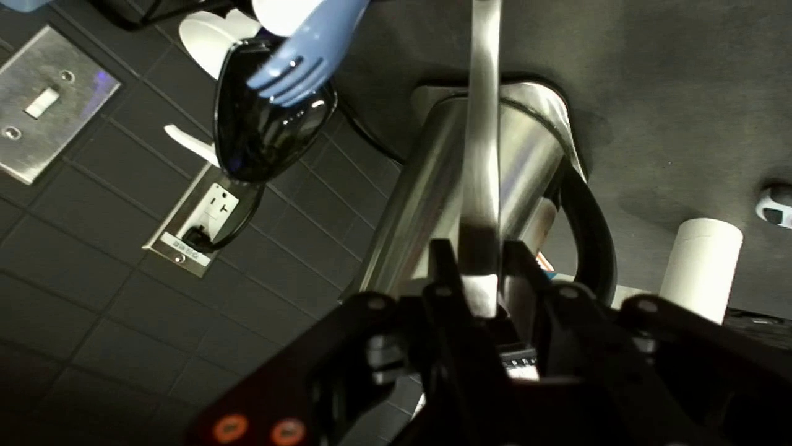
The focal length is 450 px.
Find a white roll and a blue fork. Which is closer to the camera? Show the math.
White roll: pixel (708, 243), depth ≈ 43.0 cm
Blue fork: pixel (304, 62), depth ≈ 18.9 cm
Depths: 18.9 < 43.0
Closer: blue fork
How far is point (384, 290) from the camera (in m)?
0.37
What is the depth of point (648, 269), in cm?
57.4
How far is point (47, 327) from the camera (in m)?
0.38
